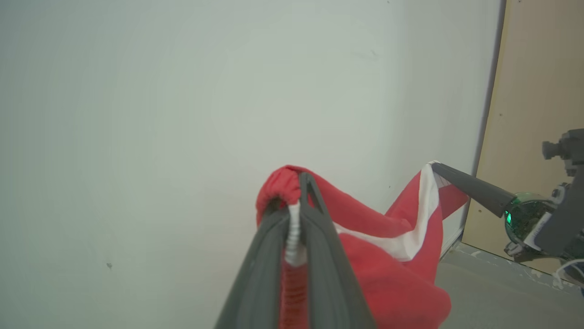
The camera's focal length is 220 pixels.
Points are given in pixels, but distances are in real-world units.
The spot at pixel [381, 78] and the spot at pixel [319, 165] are 24 centimeters apart.
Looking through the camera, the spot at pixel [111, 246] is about 23 centimeters away.
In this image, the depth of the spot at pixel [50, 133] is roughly 19 centimeters.
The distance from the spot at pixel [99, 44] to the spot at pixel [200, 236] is 23 centimeters.
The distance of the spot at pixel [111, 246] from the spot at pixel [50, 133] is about 13 centimeters.
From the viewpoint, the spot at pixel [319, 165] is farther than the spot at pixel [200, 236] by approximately 12 centimeters.
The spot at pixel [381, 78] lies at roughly 47 centimeters from the camera.
